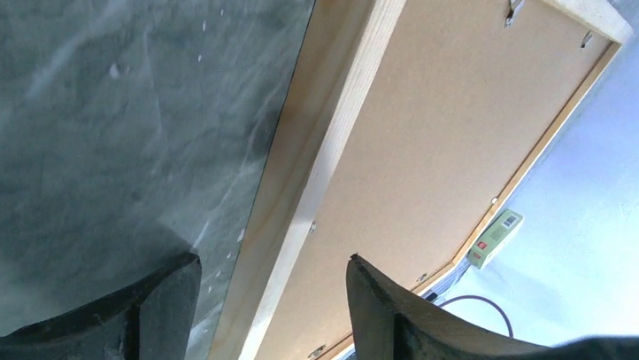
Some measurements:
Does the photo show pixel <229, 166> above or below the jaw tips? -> above
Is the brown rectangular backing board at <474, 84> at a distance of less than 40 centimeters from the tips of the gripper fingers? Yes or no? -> yes
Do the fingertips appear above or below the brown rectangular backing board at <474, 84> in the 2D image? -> below
